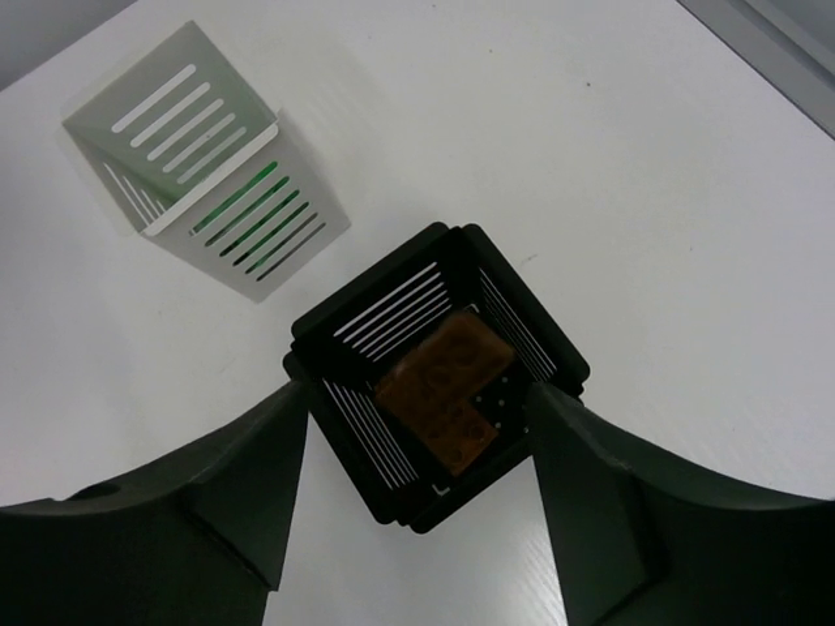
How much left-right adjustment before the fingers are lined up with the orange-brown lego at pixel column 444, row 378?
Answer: Maybe 0.012 meters to the right.
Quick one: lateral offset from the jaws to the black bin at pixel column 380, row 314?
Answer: 0.016 meters to the left.
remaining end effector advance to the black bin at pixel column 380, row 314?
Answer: Approx. 0.060 meters.
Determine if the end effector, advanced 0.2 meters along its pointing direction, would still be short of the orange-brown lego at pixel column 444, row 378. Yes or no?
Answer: no
